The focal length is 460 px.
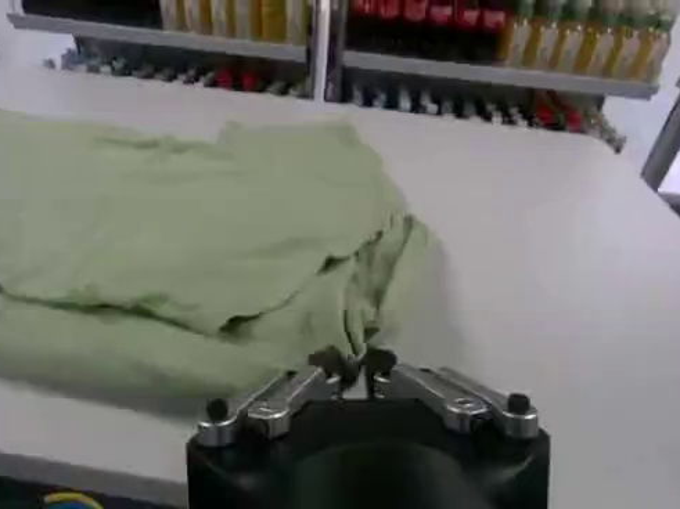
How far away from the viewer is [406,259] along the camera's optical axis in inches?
14.06

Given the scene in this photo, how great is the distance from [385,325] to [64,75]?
26.71 inches

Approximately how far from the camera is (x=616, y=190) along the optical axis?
53.6cm

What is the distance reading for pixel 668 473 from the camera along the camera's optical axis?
238mm

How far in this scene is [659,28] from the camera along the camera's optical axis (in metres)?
1.215

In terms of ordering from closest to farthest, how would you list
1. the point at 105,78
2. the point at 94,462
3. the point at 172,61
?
the point at 94,462 → the point at 105,78 → the point at 172,61

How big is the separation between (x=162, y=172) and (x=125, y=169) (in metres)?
0.038

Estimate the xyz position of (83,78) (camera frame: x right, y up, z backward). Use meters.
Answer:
(-0.388, 0.267, -0.696)

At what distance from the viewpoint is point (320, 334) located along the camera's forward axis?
0.283 meters

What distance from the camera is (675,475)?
0.238 metres

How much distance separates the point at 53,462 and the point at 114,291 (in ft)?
0.374

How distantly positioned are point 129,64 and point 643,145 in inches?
75.78

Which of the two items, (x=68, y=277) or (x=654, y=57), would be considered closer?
(x=68, y=277)

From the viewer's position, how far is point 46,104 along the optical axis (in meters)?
0.596

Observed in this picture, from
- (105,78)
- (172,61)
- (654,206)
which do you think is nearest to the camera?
(654,206)

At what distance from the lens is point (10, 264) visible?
0.321 m

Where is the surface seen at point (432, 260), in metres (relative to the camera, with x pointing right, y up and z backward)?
(0.077, -0.005, -0.382)

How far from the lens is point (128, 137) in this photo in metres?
0.514

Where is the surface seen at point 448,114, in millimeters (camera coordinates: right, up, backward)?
(330, 427, -1404)

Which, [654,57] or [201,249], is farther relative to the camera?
[654,57]

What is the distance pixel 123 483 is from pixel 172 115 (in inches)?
19.47

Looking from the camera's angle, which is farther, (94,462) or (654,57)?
(654,57)

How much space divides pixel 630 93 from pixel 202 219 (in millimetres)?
1370
